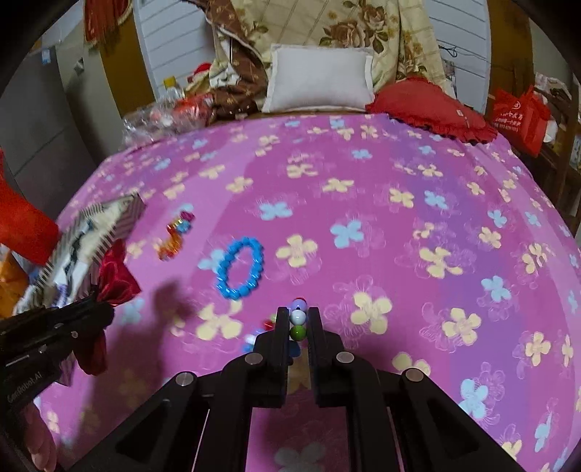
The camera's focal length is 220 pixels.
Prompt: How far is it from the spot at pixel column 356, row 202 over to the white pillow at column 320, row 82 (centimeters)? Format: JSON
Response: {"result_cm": 66.3}

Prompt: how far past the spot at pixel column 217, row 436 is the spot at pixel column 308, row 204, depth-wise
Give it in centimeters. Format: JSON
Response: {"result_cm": 23.6}

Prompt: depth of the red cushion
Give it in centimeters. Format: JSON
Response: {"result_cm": 42.7}

